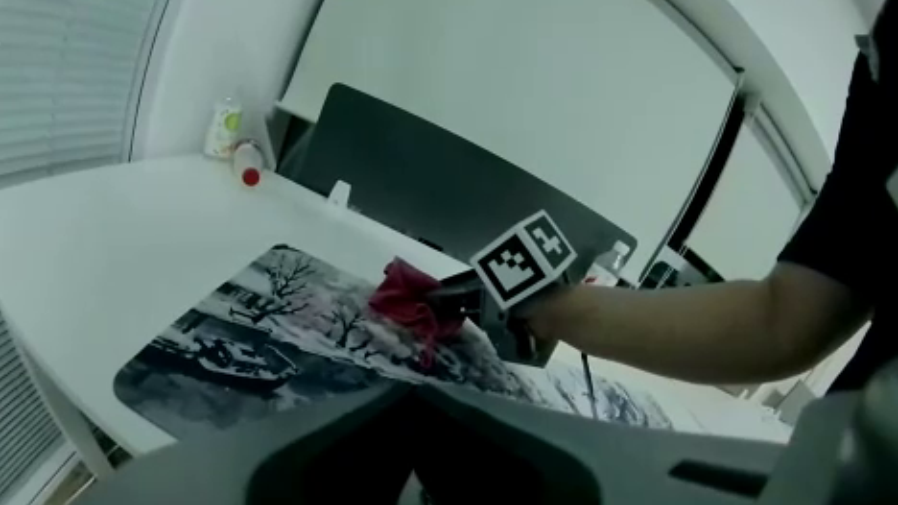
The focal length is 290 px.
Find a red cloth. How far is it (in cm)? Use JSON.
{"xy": [400, 300], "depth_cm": 38.7}
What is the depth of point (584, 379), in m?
0.440
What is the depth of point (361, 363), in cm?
28.5
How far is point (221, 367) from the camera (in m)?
0.206
